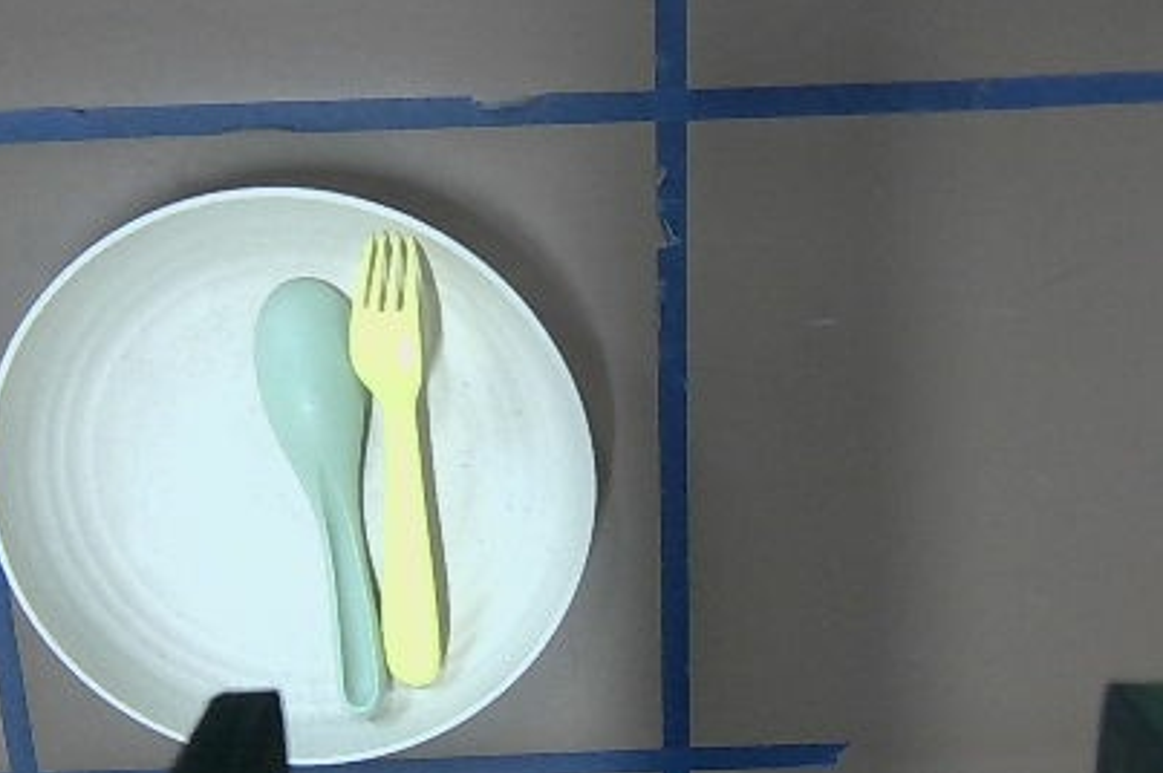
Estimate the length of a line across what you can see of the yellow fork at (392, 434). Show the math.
Actual size ≈ 15.5 cm
Edge pixels: (382, 234), (405, 681)
Size in pixels = √((405 − 382)² + (681 − 234)²) = 448 px
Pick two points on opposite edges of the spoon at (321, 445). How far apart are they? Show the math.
Actual size ≈ 15.1 cm
Edge pixels: (291, 282), (372, 710)
Size in pixels = √((372 − 291)² + (710 − 282)²) = 436 px
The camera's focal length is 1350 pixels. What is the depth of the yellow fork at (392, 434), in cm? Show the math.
Distance = focal length × actual size ÷ size in pixels = 1350 × 15.5 ÷ 448 = 46.7 cm
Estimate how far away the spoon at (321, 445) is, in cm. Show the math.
Distance = focal length × actual size ÷ size in pixels = 1350 × 15.1 ÷ 436 = 46.8 cm
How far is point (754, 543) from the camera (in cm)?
48.0
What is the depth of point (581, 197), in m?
0.447
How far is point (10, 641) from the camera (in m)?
0.485
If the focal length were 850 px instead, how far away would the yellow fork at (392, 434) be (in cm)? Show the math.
Distance = focal length × actual size ÷ size in pixels = 850 × 15.5 ÷ 448 = 29.4 cm
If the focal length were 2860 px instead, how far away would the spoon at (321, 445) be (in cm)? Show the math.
Distance = focal length × actual size ÷ size in pixels = 2860 × 15.1 ÷ 436 = 99.1 cm
